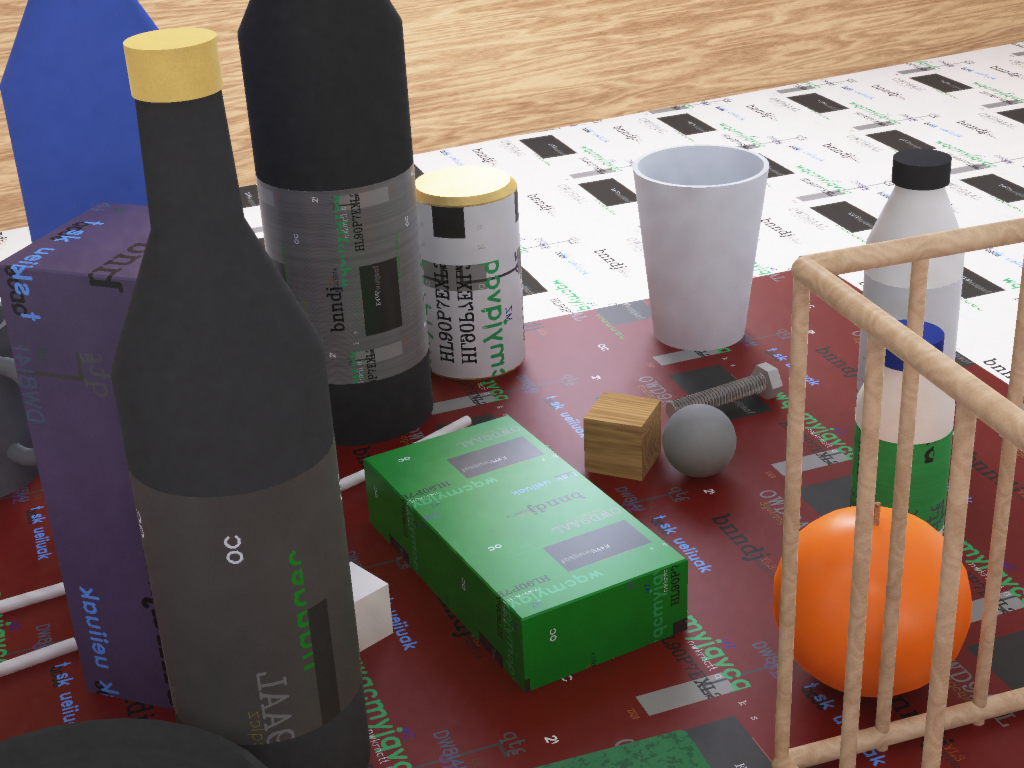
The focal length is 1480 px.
How much is the distance from the bolt located at 734,390 to the ball located at 699,440? Measure in inches. Use a full sentence.
=> From the bolt located at 734,390 to the ball located at 699,440 it is 3.8 inches.
Now determine: the cup located at 700,240 or the ball located at 699,440, which is farther from the camera? Use a full sentence.
=> Ranking the cup located at 700,240 and the ball located at 699,440 by depth, the farther comes out as the cup.
How far away does the bolt located at 734,390 sit from the point where this was shot? Measure in inches. Use a full sentence.
=> The distance between the lens and the bolt located at 734,390 is 34.2 inches.
What's the camera depth reading for the block located at 622,435? Measure in inches. Use a full sentence.
=> From the viewpoint of this photo, the block located at 622,435 is 31.4 inches away.
Next: the point at 534,214 or the point at 96,122, which is closer to the camera? Use a full sentence.
=> Comparing the point at 534,214 and the point at 96,122, the smaller distance from the camera belongs to the point at 96,122.
